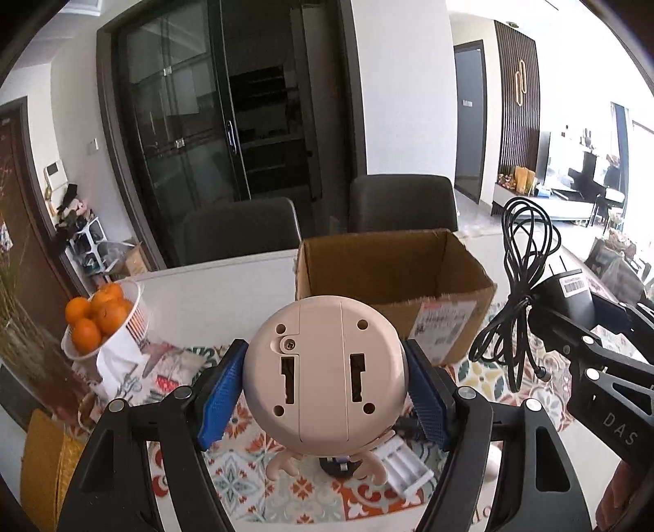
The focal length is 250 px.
viewer distance to the point at 210,159: 1293 mm
the point at 174,245 observed depth: 1612 mm
the point at 247,324/the point at 178,115 farther from lens: The point at 178,115
